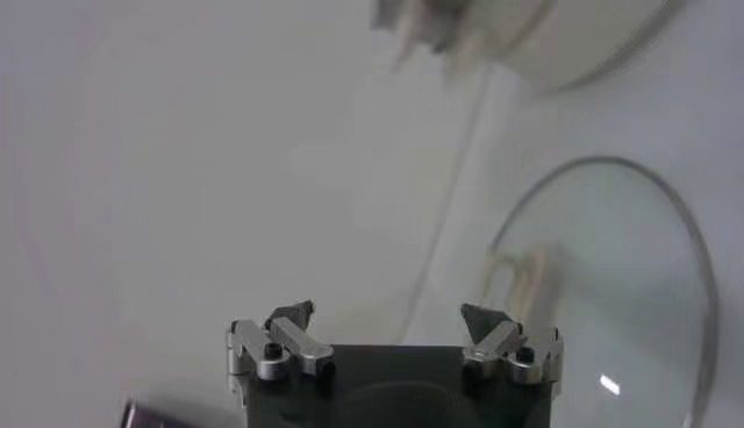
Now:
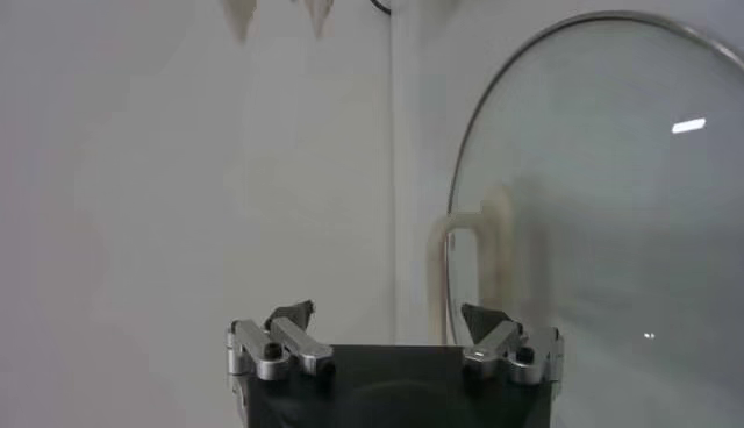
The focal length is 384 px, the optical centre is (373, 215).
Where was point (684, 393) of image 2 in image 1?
[618, 404]
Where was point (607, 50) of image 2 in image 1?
[650, 184]
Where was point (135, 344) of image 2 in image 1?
[207, 256]
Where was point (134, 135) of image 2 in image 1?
[259, 91]
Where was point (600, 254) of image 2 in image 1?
[599, 309]
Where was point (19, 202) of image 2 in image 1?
[158, 117]
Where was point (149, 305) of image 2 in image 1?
[227, 229]
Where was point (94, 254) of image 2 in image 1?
[199, 175]
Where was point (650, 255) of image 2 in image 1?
[629, 320]
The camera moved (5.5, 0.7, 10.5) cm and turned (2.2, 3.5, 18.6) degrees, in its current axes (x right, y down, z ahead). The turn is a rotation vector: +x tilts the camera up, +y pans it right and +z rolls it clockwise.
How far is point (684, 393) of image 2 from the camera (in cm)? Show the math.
In image 1: (618, 404)
Lens distortion: small
Without the rotation = (618, 404) rotated by (-2.2, -3.5, -18.6) degrees = (638, 331)
Disparity in y = 331 - 393 = -62 px
Pixels from centre = 331 - 215 = 116 px
Depth = (focal length * move down - pixels from centre * move ahead) / disparity = (384 * 0.7 - 116 * 10.5) / (-62) = (268.8 - 1218) / (-62) = -949.2 / (-62) = 15.3 cm
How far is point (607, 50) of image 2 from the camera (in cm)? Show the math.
In image 1: (650, 184)
Lens distortion: small
Without the rotation = (650, 184) rotated by (-2.2, -3.5, -18.6) degrees = (594, 120)
Disparity in y = 120 - 50 = 70 px
Pixels from centre = 120 - 215 = -95 px
Depth = (focal length * move down - pixels from centre * move ahead) / disparity = (384 * 0.7 - (-95) * 10.5) / 70 = (268.8 - (-997.5)) / 70 = 1266.3 / 70 = 18.1 cm
